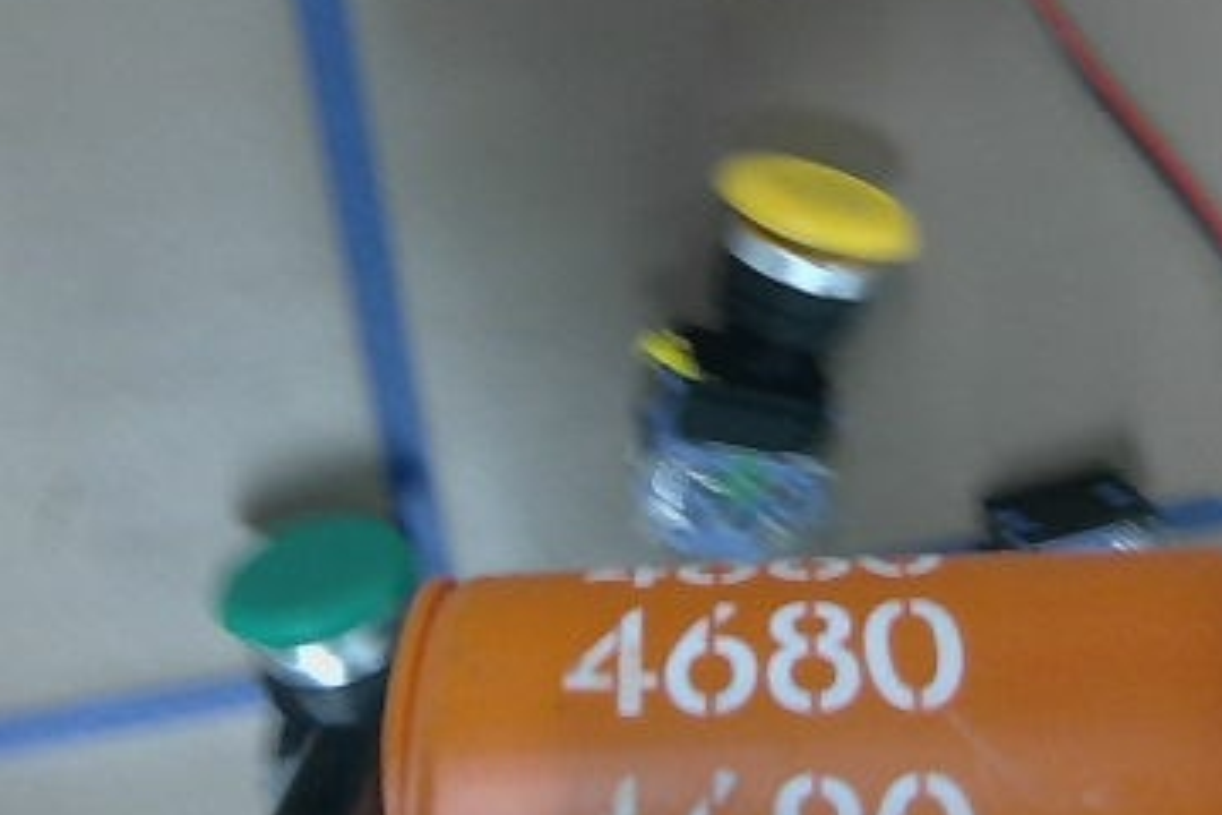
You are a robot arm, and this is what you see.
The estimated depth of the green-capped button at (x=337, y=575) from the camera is 30.7 centimeters.
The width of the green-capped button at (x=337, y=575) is 3.7 centimeters.
